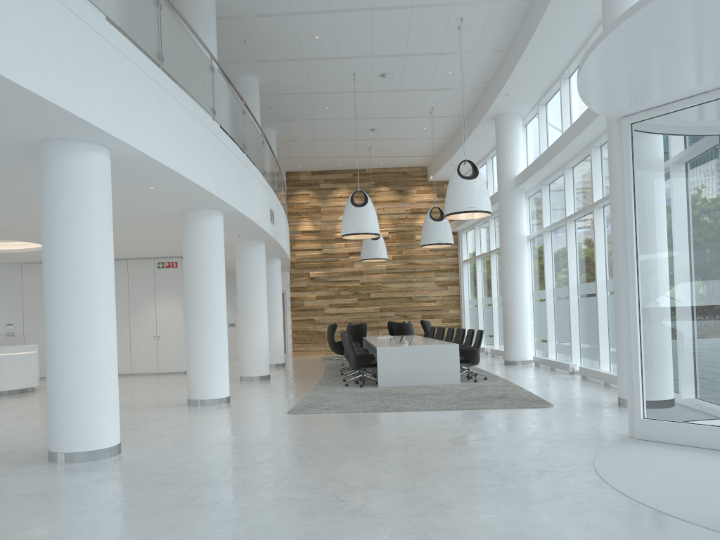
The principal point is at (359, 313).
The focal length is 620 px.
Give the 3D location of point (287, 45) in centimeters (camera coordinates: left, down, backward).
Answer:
(143, -527, -1227)

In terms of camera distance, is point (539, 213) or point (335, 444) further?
point (539, 213)

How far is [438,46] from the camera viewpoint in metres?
12.6

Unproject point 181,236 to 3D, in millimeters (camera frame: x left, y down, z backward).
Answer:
(3683, -1577, -12834)

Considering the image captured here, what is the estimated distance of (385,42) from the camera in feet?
40.4

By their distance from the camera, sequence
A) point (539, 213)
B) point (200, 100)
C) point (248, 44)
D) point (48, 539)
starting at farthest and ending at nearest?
point (539, 213)
point (248, 44)
point (200, 100)
point (48, 539)

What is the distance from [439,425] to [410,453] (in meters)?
1.53

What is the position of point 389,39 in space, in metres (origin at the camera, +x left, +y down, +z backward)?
(-0.58, -5.35, -12.19)

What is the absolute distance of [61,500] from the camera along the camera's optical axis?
4.66 m

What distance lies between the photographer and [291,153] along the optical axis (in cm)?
2020

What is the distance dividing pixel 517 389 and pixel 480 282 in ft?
35.9

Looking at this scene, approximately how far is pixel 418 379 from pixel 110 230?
21.3 ft

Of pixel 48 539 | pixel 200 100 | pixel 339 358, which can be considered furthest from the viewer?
pixel 339 358

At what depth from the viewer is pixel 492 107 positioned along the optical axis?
14.8 metres

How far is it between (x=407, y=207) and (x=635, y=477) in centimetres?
1866

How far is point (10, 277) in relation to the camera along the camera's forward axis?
54.1 ft

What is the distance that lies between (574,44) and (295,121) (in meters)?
7.95

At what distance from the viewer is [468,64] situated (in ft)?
44.4

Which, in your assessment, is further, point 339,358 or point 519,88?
point 339,358

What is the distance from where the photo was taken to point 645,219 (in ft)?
19.4

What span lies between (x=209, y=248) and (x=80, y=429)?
14.4 feet

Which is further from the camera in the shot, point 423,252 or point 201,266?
point 423,252

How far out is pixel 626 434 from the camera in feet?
20.7
